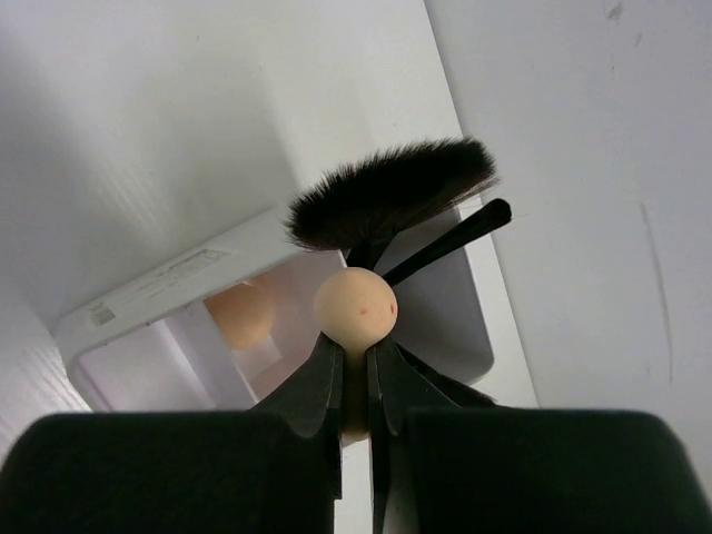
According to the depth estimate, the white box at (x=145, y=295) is 18.6 cm from the camera.
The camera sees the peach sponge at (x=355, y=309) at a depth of 12.2 cm.
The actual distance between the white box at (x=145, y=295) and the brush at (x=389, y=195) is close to 11.9 cm.
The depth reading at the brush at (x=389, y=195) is 13.4 cm.
